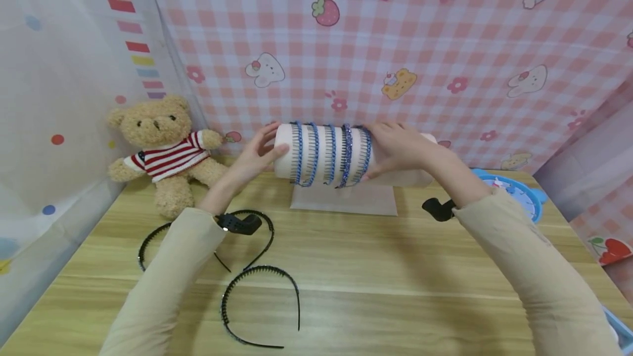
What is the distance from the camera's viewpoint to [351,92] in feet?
1.67

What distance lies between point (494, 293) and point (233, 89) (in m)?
0.64

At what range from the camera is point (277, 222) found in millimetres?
518

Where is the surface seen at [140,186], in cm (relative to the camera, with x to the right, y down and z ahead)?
(-41.5, 2.1, 57.5)

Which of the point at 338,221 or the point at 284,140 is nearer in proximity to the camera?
the point at 284,140

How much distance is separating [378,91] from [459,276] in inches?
16.47

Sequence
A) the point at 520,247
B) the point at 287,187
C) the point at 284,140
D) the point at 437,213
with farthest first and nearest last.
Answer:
the point at 287,187 → the point at 284,140 → the point at 437,213 → the point at 520,247

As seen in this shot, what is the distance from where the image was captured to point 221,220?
35.6 centimetres

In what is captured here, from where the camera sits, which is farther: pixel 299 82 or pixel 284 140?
pixel 299 82

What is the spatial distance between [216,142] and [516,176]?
2.502ft

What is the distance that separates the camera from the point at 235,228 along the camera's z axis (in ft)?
1.20

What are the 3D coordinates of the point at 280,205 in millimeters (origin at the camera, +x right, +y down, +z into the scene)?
(-86, 67, 552)

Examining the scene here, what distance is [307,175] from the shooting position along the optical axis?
0.42 m

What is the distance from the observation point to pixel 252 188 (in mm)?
583

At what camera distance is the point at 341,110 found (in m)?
0.54

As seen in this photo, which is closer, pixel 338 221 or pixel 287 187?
pixel 338 221

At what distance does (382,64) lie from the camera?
0.46m

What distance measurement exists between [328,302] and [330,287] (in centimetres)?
2.5

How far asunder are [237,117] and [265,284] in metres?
0.39

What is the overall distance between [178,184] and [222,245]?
0.574ft

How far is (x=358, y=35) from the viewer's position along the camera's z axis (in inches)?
16.81

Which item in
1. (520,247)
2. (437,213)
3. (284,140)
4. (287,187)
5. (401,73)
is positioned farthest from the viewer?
(287,187)

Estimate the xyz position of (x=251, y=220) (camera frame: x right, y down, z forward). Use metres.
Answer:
(-0.105, 0.074, 0.382)
